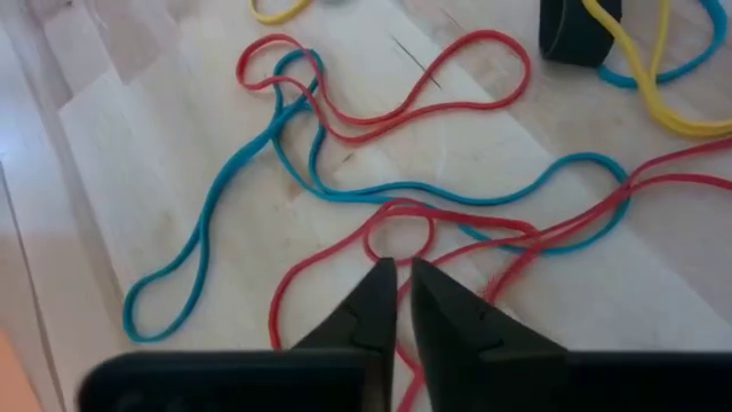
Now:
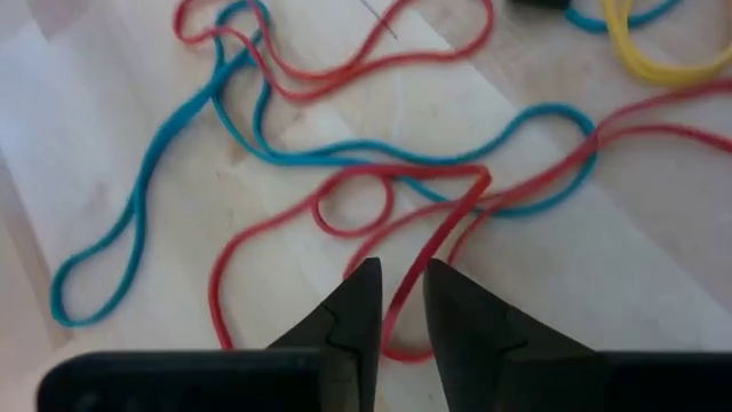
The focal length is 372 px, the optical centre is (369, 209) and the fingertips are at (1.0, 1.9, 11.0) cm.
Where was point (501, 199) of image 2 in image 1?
[539, 239]
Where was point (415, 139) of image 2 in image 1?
[458, 181]
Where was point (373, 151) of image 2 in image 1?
[419, 191]
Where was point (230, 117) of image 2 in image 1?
[288, 157]
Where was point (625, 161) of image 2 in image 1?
[656, 207]
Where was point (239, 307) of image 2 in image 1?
[295, 330]
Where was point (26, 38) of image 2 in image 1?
[105, 82]
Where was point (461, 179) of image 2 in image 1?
[501, 219]
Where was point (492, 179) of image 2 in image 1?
[530, 220]
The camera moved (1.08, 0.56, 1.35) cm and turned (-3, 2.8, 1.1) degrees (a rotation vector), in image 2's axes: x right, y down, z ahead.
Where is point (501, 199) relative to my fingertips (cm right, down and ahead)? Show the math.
Same point in image 1: (539, 239)
Lens distortion: small
With the camera's turn undone = (539, 239) rotated by (3, -2.8, -1.1) degrees = (517, 216)
Parallax in y = 216 - 199 = 17 px
Pixels from centre = 216 - 209 = 7 px
Depth = (focal length * move down - pixels from centre * move ahead) / parallax = (372 * 0.56 - 7 * 1.35) / 17 = (208.32 - 9.45) / 17 = 198.87 / 17 = 11.7 cm
Right of the camera = (x - centre x) * depth / focal length = (501 - 369) * 11.7 / 372 = 4.2 cm
Down from the camera = (y - centre y) * depth / focal length = (199 - 209) * 11.7 / 372 = -0.3 cm
From the fingertips = (right, down, depth) - fingertips = (4.2, -0.3, 11.7) - (1.0, 1.9, 11.0) = (3.2, -2.2, 0.7) cm
Between the fingers? no
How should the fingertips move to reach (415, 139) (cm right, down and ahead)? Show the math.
Same point in image 1: (458, 181)
Lens distortion: small
With the camera's turn undone = (458, 181) rotated by (3, -2.8, -1.1) degrees = (439, 160)
Parallax in x = 439 - 415 = 24 px
Pixels from centre = 439 - 369 = 70 px
Depth = (focal length * move right - pixels from centre * move ahead) / parallax = (372 * 1.08 - 70 * 1.35) / 24 = (401.76 - 94.5) / 24 = 307.26 / 24 = 12.8 cm
Right of the camera = (x - centre x) * depth / focal length = (415 - 369) * 12.8 / 372 = 1.6 cm
Down from the camera = (y - centre y) * depth / focal length = (139 - 209) * 12.8 / 372 = -2.4 cm
From the fingertips = (right, down, depth) - fingertips = (1.6, -2.4, 12.8) - (1.0, 1.9, 11.0) = (0.6, -4.3, 1.8) cm
Between the fingers? no
